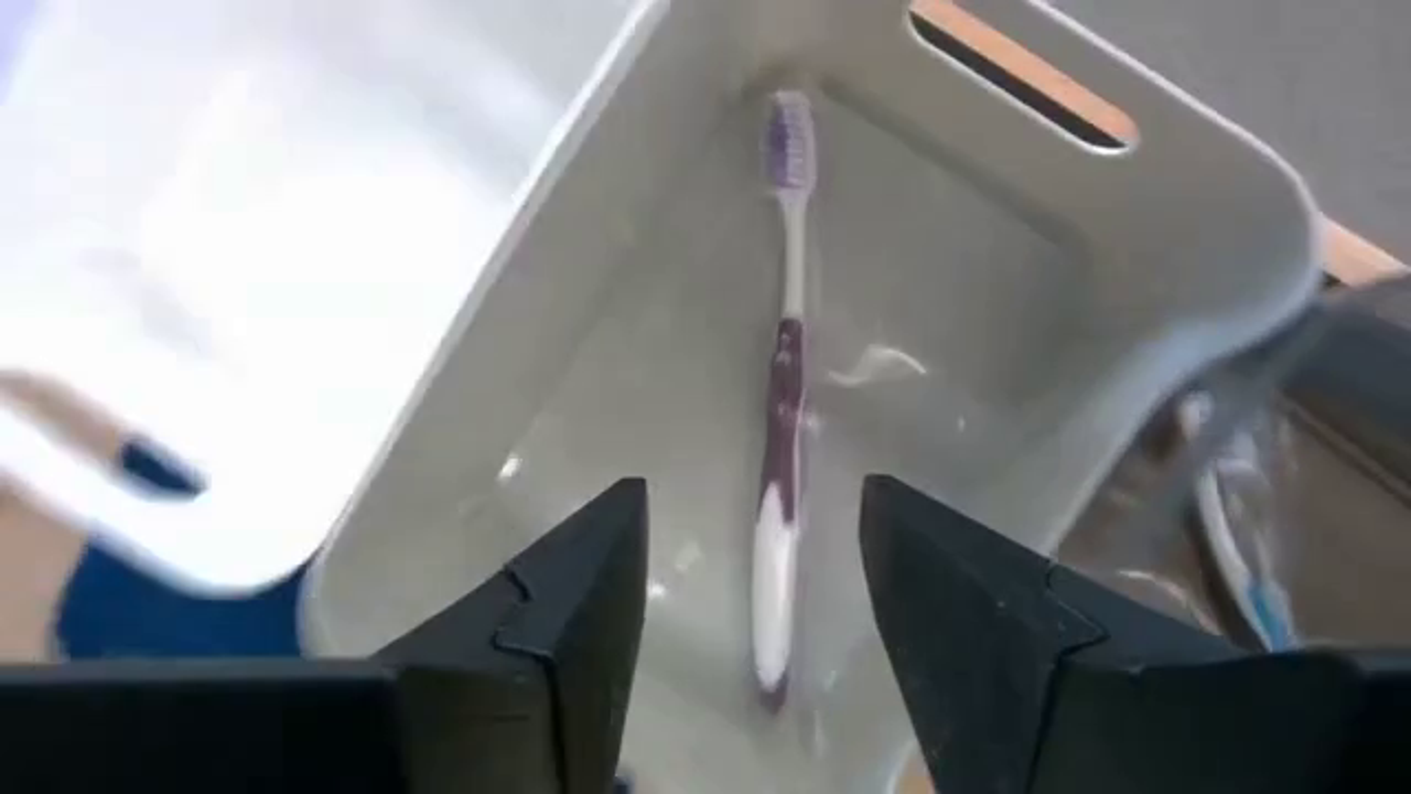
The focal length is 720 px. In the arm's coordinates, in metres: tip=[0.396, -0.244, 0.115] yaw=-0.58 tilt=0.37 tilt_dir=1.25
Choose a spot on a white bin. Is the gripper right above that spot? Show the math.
White bin: pixel (1046, 272)
Going straight down, the gripper lands at: (774, 453)
Error right in the image ≈ 0.080 m
Error up in the image ≈ 0.053 m
Image right, in the arm's axes = (cos(yaw), sin(yaw)) = (cos(-0.58), sin(-0.58)) = (0.836, -0.548)
Image up, in the arm's axes = (-sin(yaw), cos(yaw)) = (0.548, 0.836)
Move = error right × image right + error up × image up = 0.080 × (0.836, -0.548) + 0.053 × (0.548, 0.836) = (0.096, 0.000) m
Goal = tip + move = (0.396, -0.244) + (0.096, 0.000) = (0.492, -0.244) m
Length of the move = √(0.096² + 0.000²) = 0.096 m
Lined up (within 0.02 m)? 0.096 ≥ 0.02, so no
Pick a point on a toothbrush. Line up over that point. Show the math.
Toothbrush: pixel (790, 157)
Going straight down, the gripper lands at: (774, 453)
Error right in the image ≈ 0.004 m
Error up in the image ≈ 0.085 m
Image right, in the arm's axes = (cos(yaw), sin(yaw)) = (cos(-0.58), sin(-0.58)) = (0.836, -0.548)
Image up, in the arm's axes = (-sin(yaw), cos(yaw)) = (0.548, 0.836)
Move = error right × image right + error up × image up = 0.004 × (0.836, -0.548) + 0.085 × (0.548, 0.836) = (0.050, 0.069) m
Goal = tip + move = (0.396, -0.244) + (0.050, 0.069) = (0.446, -0.175) m
Length of the move = √(0.050² + 0.069²) = 0.085 m
Lined up already (within 0.02 m)? 0.085 ≥ 0.02, so no
